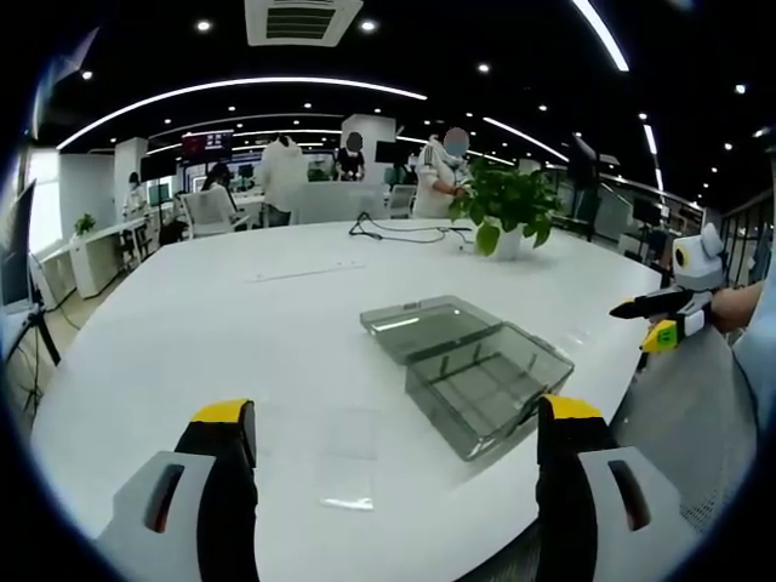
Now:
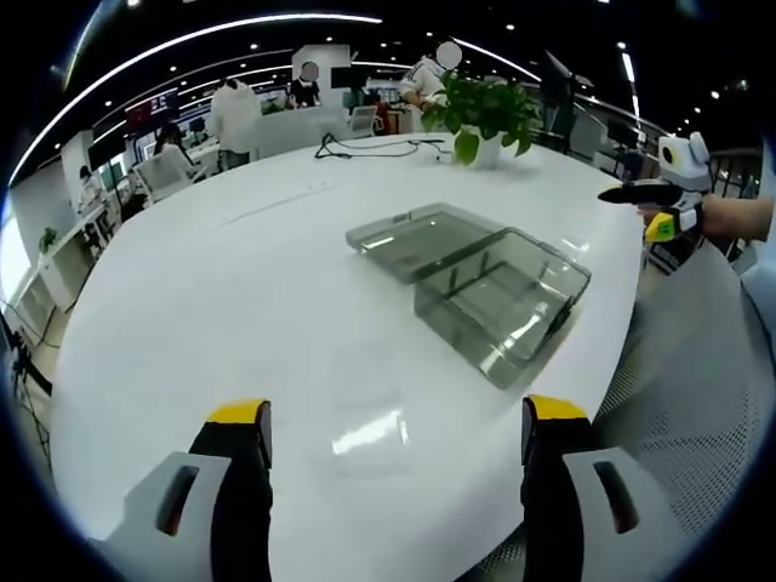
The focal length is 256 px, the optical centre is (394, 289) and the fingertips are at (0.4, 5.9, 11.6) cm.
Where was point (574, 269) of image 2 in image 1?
[559, 362]
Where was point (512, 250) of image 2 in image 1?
[505, 342]
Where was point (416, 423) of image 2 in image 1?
[388, 481]
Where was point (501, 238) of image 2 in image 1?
[496, 331]
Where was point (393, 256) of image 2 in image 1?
[395, 340]
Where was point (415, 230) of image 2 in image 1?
[421, 319]
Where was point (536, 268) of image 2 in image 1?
[526, 360]
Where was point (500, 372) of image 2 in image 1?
[467, 448]
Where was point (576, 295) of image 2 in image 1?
[553, 385]
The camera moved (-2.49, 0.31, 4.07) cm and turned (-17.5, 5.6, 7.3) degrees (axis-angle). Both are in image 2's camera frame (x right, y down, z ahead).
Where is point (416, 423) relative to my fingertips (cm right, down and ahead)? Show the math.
In image 1: (388, 481)
Lens distortion: too large to triangulate
Estimated depth ~ 15.8 cm
Right of the camera ~ 1.5 cm
Down from the camera ~ 9.2 cm
From the fingertips = (right, down, depth) - fingertips = (1.5, 9.2, 15.8) - (0.4, 5.9, 11.6) = (1.1, 3.3, 4.2) cm
Would closing now pinch that exact spot? no
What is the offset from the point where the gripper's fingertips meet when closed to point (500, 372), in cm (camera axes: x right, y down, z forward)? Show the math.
In image 1: (467, 448)
Lens distortion: too large to triangulate
Estimated depth ~ 16.6 cm
Right of the camera ~ 7.6 cm
Down from the camera ~ 6.0 cm
From the fingertips = (right, down, depth) - fingertips = (7.6, 6.0, 16.6) - (0.4, 5.9, 11.6) = (7.2, 0.1, 5.0) cm
Would closing now pinch that exact spot? no
